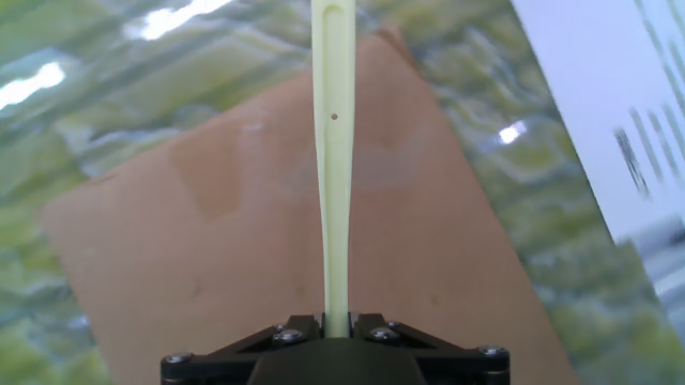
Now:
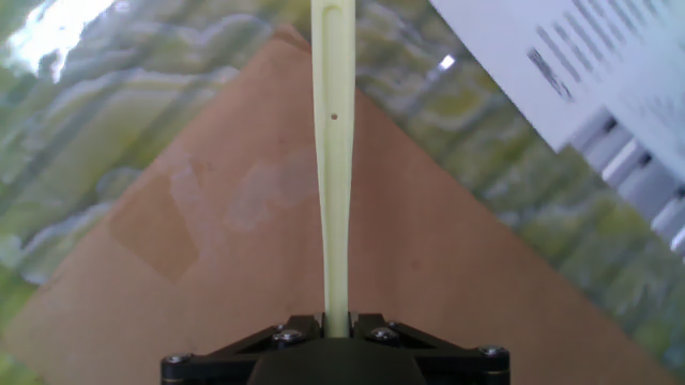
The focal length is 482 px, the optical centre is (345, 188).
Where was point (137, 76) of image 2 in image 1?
[244, 29]
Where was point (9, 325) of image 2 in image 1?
[48, 204]
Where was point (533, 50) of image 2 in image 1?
[622, 132]
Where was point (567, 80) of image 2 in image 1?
[648, 174]
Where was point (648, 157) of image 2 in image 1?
out of view
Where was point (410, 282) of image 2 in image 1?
[421, 312]
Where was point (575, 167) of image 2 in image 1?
[629, 268]
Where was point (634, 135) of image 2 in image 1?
out of view
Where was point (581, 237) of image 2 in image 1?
[612, 338]
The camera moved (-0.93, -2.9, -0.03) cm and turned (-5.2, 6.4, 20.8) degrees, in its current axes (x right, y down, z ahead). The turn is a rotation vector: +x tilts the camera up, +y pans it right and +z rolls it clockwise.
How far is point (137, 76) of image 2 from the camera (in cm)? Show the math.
Same point in image 1: (244, 29)
Lens distortion: small
Without the rotation = (244, 29) rotated by (5.2, -6.4, -20.8) degrees = (121, 33)
Disparity in y = 33 - 76 = -43 px
Pixels from centre = 33 - 188 = -155 px
Depth = (focal length * move down - pixels from centre * move ahead) / disparity = (482 * (-2.9) - (-155) * (-0.03)) / (-43) = (-1397.8 - 4.65) / (-43) = -1402.45 / (-43) = 32.6 cm
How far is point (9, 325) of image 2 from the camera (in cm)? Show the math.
Same point in image 1: (48, 204)
Lens distortion: small
Without the rotation = (48, 204) rotated by (5.2, -6.4, -20.8) degrees = (-8, 283)
Disparity in y = 283 - 325 = -42 px
Pixels from centre = 283 - 188 = 95 px
Depth = (focal length * move down - pixels from centre * move ahead) / disparity = (482 * (-2.9) - 95 * (-0.03)) / (-42) = (-1397.8 - (-2.85)) / (-42) = -1394.95 / (-42) = 33.2 cm
